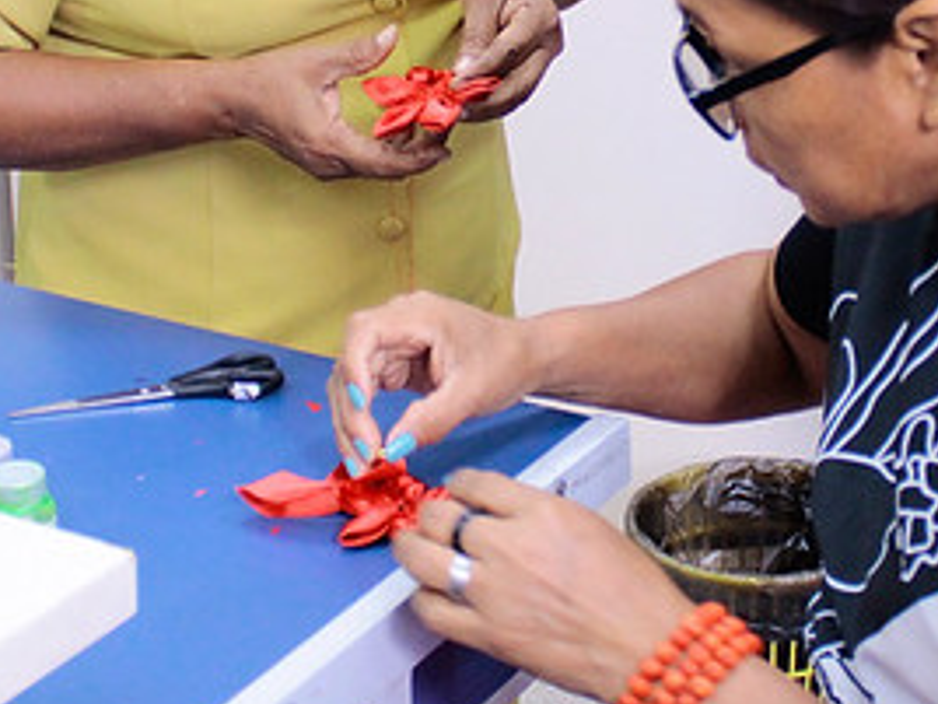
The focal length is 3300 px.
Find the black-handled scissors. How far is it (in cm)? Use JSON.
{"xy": [183, 387], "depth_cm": 237.4}
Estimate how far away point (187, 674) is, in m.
2.113
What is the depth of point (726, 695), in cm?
208.7
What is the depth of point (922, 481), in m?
2.111
